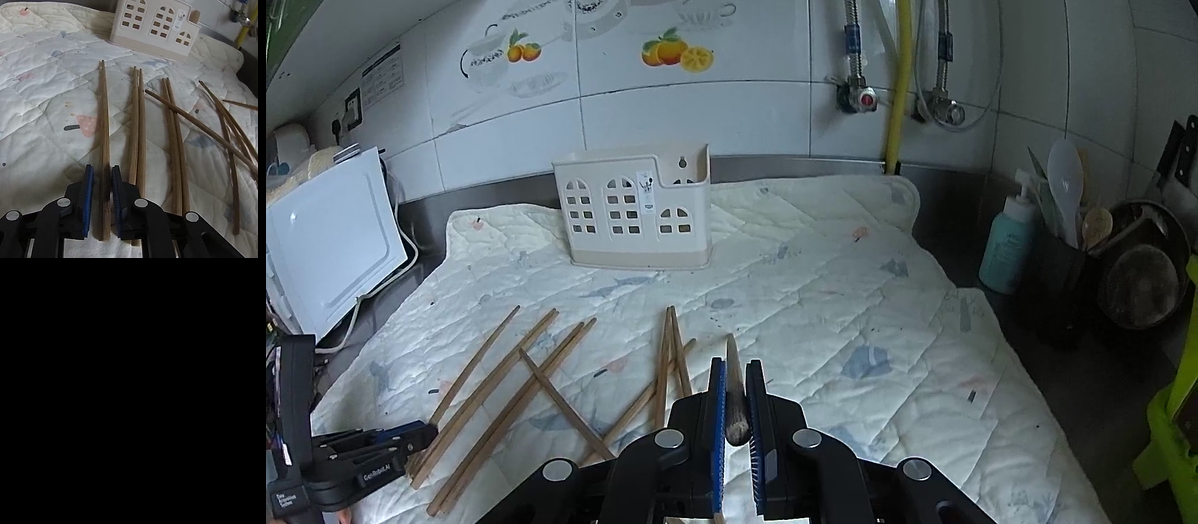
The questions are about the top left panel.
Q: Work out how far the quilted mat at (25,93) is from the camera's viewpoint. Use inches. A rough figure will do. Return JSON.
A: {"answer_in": 6}
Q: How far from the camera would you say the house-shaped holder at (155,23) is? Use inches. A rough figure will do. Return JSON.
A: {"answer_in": 12}
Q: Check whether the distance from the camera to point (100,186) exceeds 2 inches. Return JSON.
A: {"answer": true}
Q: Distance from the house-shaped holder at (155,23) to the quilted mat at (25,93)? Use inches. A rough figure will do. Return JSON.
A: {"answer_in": 11}
